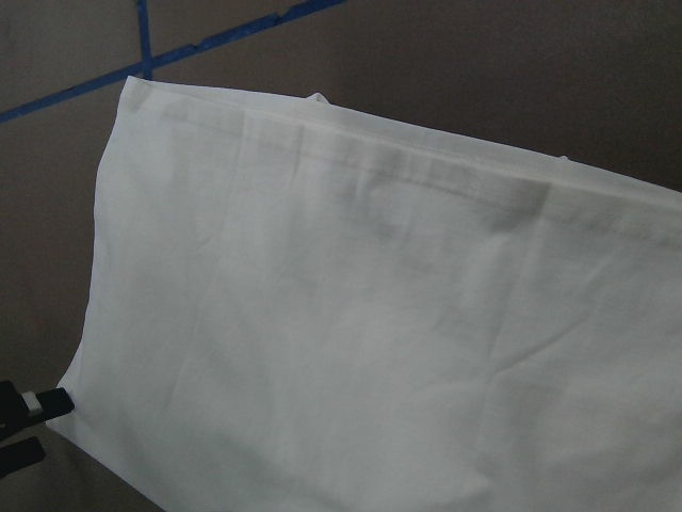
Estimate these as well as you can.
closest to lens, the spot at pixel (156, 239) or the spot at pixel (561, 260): The spot at pixel (561, 260).
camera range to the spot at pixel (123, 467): 402 mm.
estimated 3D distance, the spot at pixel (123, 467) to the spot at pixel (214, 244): 204 mm.
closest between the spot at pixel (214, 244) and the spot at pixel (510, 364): The spot at pixel (510, 364).
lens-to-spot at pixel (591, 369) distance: 265 mm.
